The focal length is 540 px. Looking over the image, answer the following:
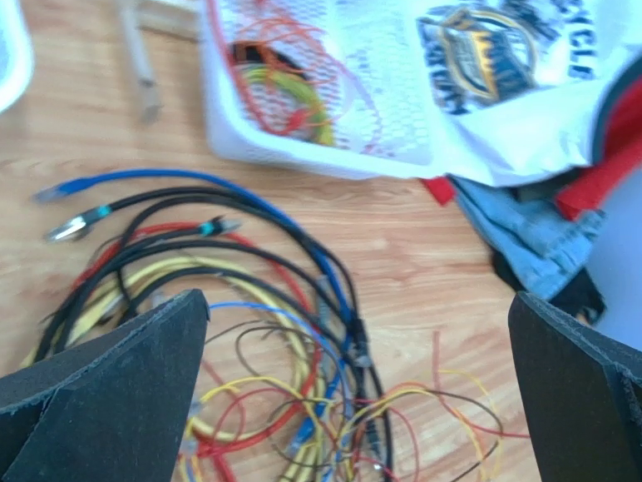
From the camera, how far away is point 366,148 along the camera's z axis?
635 mm

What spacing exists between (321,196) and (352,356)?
0.630ft

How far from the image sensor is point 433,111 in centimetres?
59.7

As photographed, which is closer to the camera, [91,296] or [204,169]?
[91,296]

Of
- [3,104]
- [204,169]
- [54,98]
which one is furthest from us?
[204,169]

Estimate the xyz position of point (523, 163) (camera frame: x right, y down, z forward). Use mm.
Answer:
(264, -101, 684)

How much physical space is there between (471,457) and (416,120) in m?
0.356

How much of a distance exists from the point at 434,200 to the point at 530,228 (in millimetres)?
138

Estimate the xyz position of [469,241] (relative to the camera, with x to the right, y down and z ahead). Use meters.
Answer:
(0.198, 0.000, 0.704)

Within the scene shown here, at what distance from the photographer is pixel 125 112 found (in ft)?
1.631

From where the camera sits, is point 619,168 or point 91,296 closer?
point 91,296

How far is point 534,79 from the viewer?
2.130 ft

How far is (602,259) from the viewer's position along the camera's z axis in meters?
0.787

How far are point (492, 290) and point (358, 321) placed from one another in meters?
0.266

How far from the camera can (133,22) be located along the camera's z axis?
0.529 meters

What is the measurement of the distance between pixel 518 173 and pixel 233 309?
0.435 m

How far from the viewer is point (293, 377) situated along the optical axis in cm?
44.1

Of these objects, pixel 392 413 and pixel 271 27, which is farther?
pixel 271 27

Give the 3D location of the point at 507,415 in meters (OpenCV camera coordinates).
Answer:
(0.199, 0.186, 0.560)

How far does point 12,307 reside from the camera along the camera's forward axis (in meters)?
0.357

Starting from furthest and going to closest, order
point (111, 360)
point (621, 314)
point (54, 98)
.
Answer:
1. point (621, 314)
2. point (54, 98)
3. point (111, 360)

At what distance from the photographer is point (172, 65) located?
0.565m

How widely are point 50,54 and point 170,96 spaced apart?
0.350 feet
